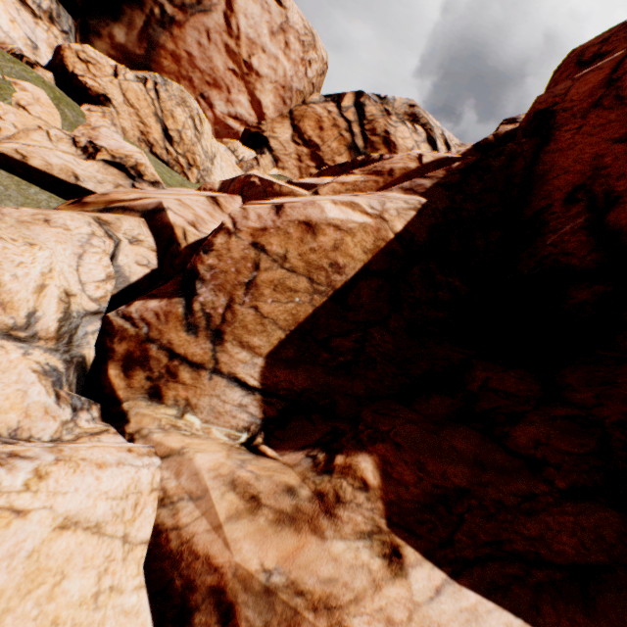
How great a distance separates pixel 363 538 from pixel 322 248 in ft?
18.5

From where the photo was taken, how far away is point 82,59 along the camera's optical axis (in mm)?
16781

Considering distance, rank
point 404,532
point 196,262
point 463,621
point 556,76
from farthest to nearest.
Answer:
point 556,76 > point 196,262 > point 404,532 > point 463,621

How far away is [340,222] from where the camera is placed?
7.79 metres

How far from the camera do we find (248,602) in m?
3.58

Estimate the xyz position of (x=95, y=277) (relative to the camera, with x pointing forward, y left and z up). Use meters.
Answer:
(6.99, 4.86, 0.80)

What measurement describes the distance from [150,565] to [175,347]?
11.7ft

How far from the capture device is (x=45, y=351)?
5504 mm

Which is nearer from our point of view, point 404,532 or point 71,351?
point 404,532

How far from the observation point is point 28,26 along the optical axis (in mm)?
19078

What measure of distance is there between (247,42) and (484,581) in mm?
38128

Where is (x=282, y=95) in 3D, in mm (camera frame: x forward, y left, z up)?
(32031, 3153, 22272)

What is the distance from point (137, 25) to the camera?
2472cm

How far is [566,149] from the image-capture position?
966 centimetres

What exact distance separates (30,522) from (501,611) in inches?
206

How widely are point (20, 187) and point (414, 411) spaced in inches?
538

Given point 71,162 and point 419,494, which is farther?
point 71,162

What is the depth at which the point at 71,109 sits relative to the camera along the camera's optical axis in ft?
49.2

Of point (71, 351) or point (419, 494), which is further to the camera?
point (71, 351)

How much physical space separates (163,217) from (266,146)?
24840mm

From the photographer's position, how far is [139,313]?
652 centimetres

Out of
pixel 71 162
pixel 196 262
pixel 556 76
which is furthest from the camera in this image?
pixel 556 76

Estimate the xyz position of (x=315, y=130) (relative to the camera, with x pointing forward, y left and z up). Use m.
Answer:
(32.00, -0.25, 18.65)
